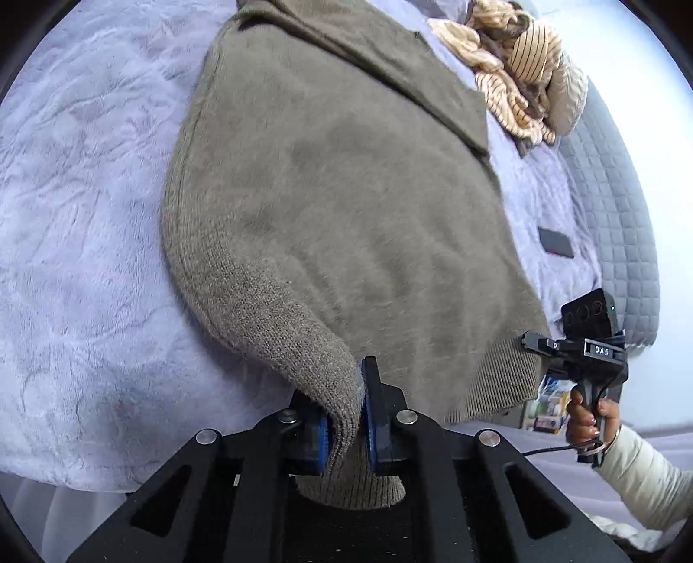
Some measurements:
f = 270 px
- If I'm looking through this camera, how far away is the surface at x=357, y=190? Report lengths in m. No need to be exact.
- That's 0.17 m.
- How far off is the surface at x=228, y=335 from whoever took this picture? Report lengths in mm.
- The camera is 99 mm from the surface at x=228, y=335.
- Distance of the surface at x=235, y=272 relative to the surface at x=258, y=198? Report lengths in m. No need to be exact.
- My estimate is 0.05 m.
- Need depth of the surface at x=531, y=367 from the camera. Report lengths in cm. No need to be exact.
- The depth is 20 cm.
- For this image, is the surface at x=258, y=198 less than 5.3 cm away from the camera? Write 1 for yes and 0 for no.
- 0
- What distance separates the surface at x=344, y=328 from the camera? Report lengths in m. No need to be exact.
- 0.15 m from the camera.
